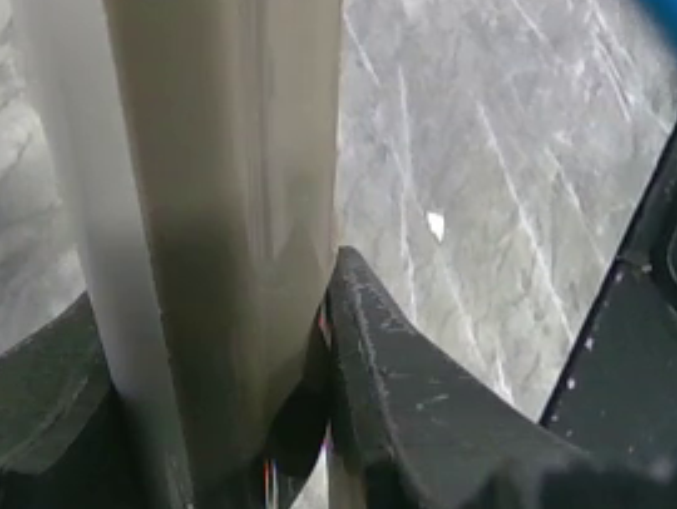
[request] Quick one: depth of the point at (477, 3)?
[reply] Roughly 371 millimetres.
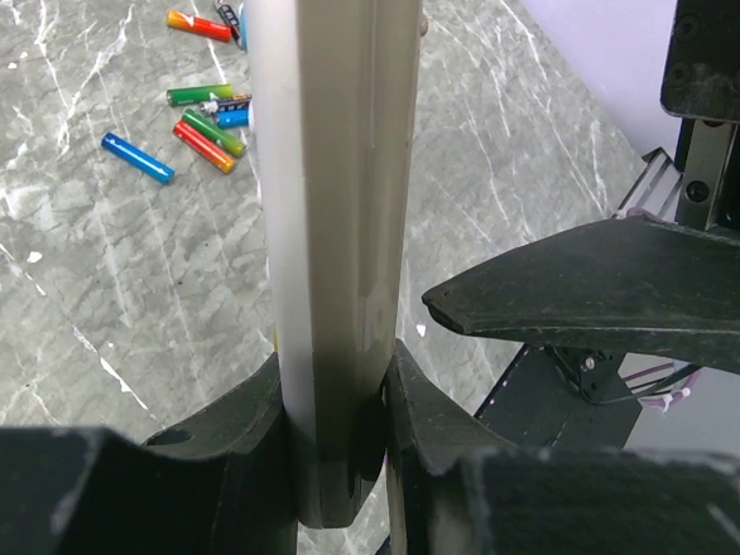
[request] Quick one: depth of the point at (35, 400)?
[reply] Roughly 241 millimetres.
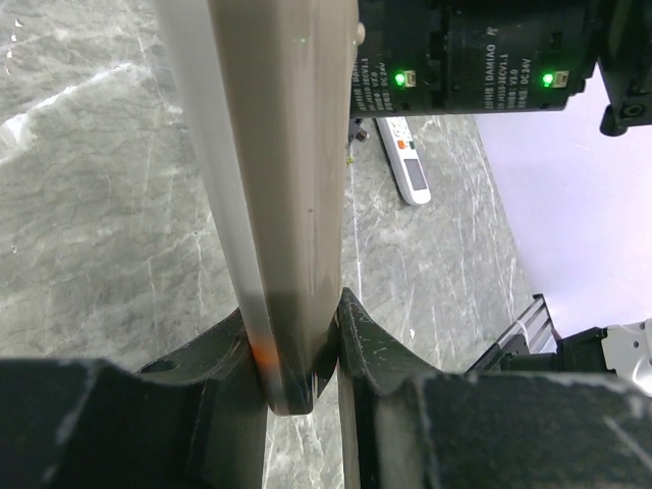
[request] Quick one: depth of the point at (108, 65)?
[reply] Roughly 233 millimetres.
